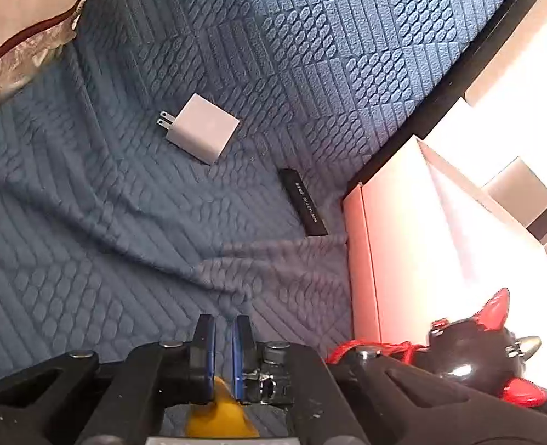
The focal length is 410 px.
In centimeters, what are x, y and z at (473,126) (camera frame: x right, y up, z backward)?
(24.9, 11.7, -45.2)

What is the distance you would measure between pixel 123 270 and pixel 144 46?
0.23 meters

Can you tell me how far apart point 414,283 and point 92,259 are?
25.1 cm

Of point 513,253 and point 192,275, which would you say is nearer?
point 192,275

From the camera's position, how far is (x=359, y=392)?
0.273 ft

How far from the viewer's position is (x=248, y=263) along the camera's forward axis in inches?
12.66

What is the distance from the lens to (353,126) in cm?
42.7

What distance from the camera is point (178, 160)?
360mm

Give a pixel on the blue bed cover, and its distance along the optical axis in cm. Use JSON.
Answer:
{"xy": [61, 241], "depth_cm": 24.6}

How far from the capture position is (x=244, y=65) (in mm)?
379

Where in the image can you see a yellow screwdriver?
(220, 420)

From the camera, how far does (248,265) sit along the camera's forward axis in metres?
0.32

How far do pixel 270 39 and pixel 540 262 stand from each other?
483mm

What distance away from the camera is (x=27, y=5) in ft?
0.77

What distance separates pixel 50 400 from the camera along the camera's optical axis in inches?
2.54

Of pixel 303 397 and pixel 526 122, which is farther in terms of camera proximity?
pixel 526 122

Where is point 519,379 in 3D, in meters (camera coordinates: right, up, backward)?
(0.111, -0.067, -0.146)

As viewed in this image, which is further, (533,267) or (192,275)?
(533,267)

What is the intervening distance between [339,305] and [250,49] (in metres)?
0.26
